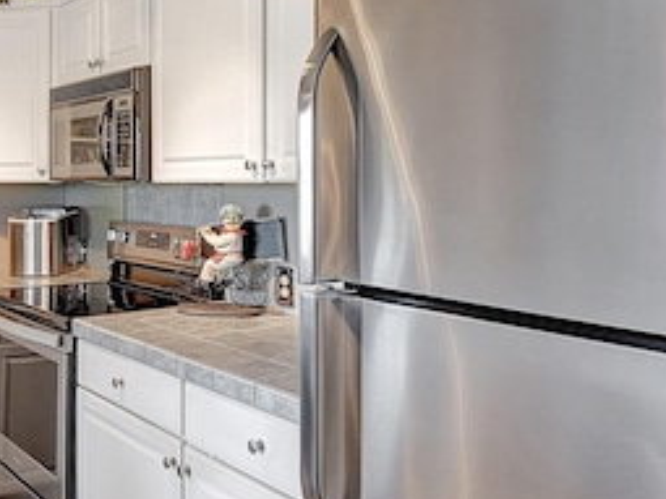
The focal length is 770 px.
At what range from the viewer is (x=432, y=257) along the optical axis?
3.80 ft

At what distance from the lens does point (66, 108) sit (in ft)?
10.0

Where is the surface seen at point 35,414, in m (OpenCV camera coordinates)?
(-0.99, 0.55, 2.47)

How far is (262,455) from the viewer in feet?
5.49

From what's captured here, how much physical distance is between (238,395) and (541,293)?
0.85m

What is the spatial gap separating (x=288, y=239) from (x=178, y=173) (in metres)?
0.42

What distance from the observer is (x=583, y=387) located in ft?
3.31

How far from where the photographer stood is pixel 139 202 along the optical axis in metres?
3.27

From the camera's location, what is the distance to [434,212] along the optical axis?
3.77 feet

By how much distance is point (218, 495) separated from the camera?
1.82 metres

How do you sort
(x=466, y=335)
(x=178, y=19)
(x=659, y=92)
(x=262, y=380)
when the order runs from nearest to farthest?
(x=659, y=92), (x=466, y=335), (x=262, y=380), (x=178, y=19)

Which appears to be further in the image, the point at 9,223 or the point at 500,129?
the point at 9,223

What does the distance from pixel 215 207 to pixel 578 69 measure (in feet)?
6.66

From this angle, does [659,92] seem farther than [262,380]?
No

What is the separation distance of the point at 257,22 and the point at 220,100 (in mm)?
275

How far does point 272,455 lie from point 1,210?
2529 mm

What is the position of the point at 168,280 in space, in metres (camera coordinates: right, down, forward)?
(-0.65, 0.12, 2.97)

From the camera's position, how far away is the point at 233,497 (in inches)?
69.7

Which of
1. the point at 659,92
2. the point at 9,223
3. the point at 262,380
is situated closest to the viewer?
the point at 659,92

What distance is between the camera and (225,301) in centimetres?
257

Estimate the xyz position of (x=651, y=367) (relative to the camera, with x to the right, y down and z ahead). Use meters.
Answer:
(0.33, 0.12, 0.96)

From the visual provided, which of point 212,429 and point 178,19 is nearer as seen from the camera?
point 212,429

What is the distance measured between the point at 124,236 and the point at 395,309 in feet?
7.40
